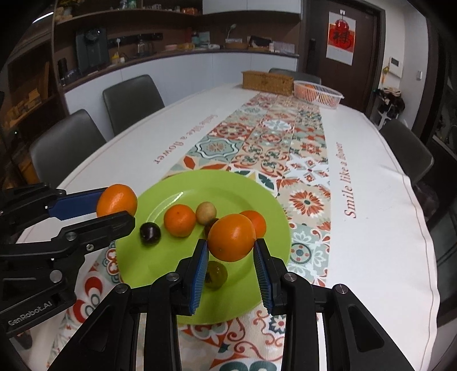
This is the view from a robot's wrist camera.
Is the tan fruit @ column 207, row 211 too wide for the robot's fingers, which open to 4 cm? Format: JSON
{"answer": false}
Is the green fruit @ column 216, row 274 positioned nearer to the camera than the green plate @ column 232, row 192, or farther away from it? Answer with closer or farther. Format: JSON
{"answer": "closer"}
In image coordinates, must the green fruit @ column 216, row 274 move up or down to reach the tan fruit @ column 207, row 211? Format: JSON
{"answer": "up"}
